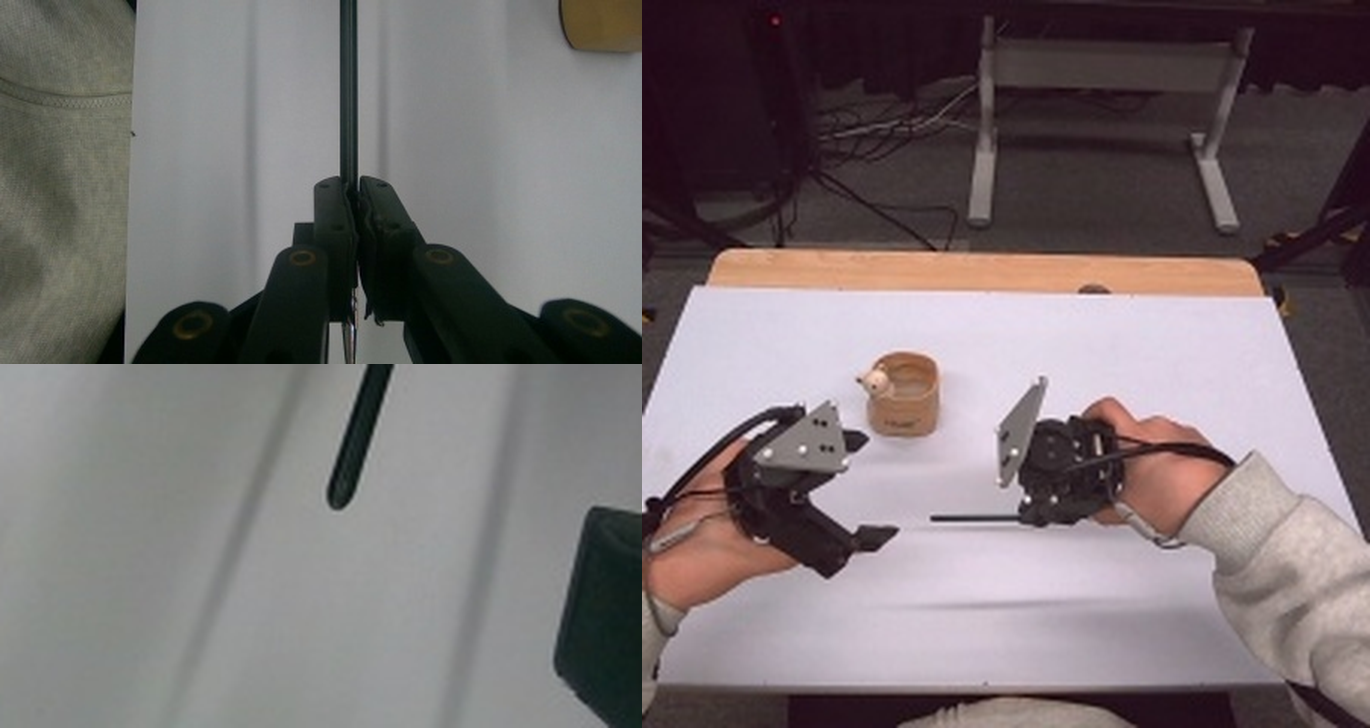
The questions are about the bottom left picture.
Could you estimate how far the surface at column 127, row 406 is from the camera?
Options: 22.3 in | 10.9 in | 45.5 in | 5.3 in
10.9 in
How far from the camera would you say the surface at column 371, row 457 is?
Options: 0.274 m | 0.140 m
0.274 m
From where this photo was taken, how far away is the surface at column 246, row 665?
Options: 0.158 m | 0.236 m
0.236 m
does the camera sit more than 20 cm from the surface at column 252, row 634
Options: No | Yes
Yes
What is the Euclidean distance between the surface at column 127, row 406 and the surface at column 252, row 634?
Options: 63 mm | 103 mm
103 mm
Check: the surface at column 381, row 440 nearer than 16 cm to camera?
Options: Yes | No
No
